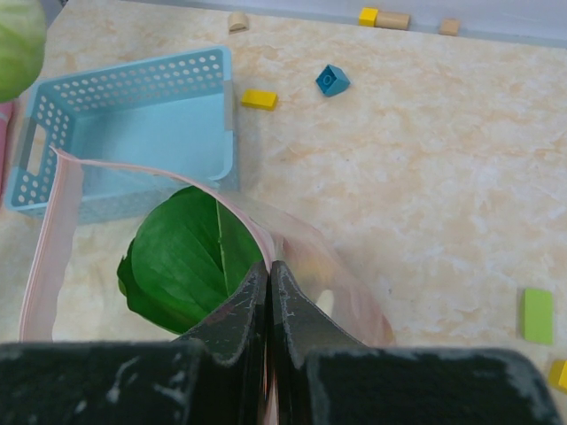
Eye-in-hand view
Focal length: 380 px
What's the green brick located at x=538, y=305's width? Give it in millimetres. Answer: 31
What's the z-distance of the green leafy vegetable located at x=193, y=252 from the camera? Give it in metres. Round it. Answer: 0.22
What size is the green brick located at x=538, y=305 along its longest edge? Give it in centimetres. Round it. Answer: 5
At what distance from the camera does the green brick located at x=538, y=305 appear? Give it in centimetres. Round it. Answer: 39
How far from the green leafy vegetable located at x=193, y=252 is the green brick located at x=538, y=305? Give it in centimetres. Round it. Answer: 37
